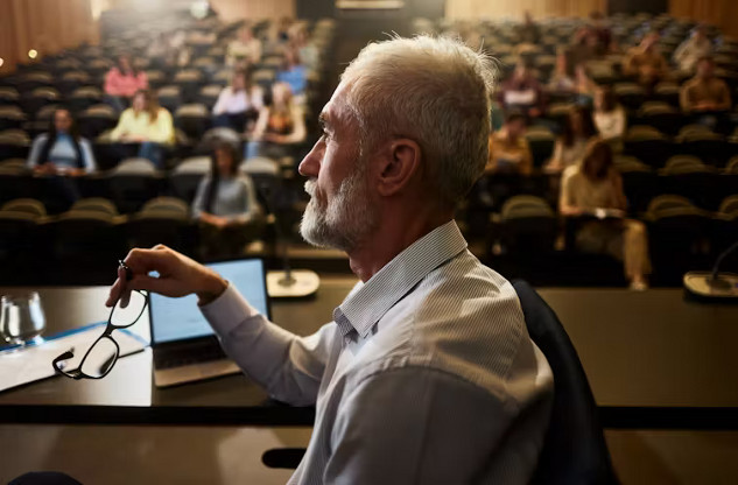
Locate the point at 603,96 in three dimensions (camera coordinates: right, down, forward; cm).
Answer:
(214, -134, 639)

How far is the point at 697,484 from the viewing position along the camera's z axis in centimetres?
190

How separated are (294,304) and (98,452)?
83cm

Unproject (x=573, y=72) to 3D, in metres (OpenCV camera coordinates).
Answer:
(2.70, -2.25, 9.27)

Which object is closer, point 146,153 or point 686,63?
point 146,153

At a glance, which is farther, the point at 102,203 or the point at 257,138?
the point at 257,138

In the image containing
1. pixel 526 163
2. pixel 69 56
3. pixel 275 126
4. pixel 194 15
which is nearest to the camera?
pixel 526 163

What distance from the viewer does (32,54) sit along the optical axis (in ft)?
25.8

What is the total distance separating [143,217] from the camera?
3.83 meters

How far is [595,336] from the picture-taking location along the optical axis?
1.70 meters

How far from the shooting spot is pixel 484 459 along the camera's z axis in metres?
0.86

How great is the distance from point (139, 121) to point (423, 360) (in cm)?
639

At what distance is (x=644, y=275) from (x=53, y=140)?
4.37m

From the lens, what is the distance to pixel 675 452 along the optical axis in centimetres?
209

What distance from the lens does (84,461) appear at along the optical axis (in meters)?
2.11

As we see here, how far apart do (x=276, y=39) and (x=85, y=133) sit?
707 cm

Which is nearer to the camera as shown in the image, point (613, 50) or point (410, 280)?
point (410, 280)

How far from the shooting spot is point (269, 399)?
4.74ft

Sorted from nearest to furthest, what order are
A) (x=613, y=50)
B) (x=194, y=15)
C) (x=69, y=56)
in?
(x=69, y=56)
(x=613, y=50)
(x=194, y=15)

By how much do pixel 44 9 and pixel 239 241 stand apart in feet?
15.7

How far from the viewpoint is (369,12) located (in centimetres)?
1435

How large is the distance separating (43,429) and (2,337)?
2.44ft

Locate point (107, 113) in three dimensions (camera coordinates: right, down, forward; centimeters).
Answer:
(-265, -131, 710)
